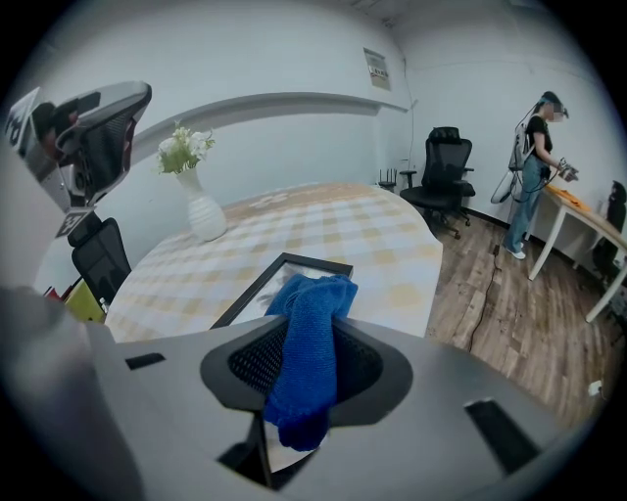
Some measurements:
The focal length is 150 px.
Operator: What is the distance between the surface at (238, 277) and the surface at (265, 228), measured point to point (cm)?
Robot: Roughly 17.1 centimetres.
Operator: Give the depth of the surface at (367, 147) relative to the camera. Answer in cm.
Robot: It's about 158.7 centimetres away.
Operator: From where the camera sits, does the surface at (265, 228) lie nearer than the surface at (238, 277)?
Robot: no
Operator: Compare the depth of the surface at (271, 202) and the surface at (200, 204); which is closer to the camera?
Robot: The surface at (200, 204) is closer.
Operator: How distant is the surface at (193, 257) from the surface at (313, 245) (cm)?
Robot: Approximately 30.2 centimetres.
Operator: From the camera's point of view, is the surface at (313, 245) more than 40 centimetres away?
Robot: no
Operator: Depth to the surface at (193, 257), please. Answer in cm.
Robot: 30.8 centimetres or so.
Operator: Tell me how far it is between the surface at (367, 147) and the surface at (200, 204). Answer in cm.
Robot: About 196.2 centimetres, straight-line.
